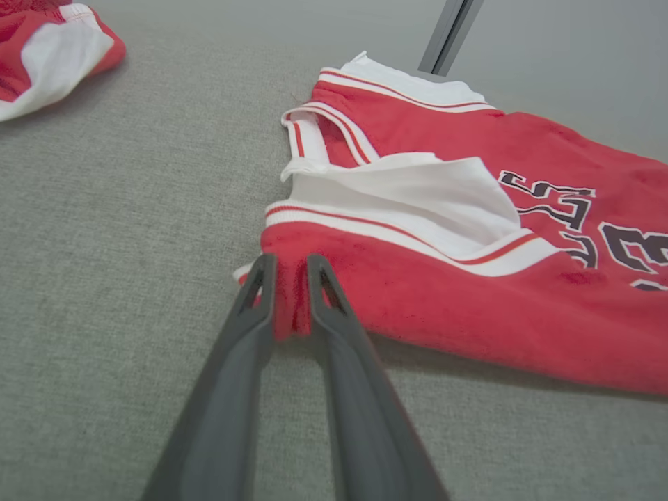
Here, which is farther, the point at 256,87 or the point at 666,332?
the point at 256,87

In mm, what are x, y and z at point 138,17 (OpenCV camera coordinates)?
(-207, -249, 329)

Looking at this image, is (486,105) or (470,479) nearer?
(470,479)

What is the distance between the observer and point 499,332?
0.146 meters

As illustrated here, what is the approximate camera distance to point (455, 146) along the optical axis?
9.89 inches

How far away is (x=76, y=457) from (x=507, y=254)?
7.76 inches

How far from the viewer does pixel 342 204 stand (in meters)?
0.175

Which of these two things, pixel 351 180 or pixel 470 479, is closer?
pixel 470 479

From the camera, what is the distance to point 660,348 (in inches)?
6.60

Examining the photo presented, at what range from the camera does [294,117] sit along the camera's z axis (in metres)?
0.230

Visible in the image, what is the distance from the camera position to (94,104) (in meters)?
0.199

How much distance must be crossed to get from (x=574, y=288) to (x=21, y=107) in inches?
12.07

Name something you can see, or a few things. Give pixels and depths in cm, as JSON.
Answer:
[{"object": "white sleeve", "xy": [413, 195], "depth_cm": 18.0}]

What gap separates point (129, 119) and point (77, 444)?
18.0 cm

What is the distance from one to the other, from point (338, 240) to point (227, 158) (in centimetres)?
10.4

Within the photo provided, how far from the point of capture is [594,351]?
0.158 m

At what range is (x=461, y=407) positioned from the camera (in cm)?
14.4

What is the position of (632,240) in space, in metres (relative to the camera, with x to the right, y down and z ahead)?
(0.194, -0.007, 0.233)
